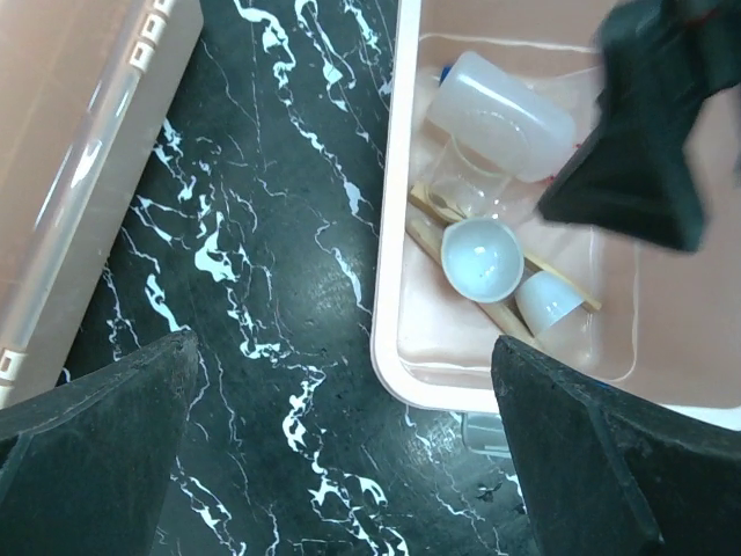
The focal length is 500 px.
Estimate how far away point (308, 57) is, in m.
0.43
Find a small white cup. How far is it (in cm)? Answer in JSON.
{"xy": [483, 261], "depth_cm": 37.4}
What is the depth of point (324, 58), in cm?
42.8
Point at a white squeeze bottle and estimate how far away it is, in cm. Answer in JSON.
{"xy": [507, 122], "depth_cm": 36.8}
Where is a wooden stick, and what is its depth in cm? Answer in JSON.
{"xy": [425, 234], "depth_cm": 40.1}
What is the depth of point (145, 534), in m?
0.11
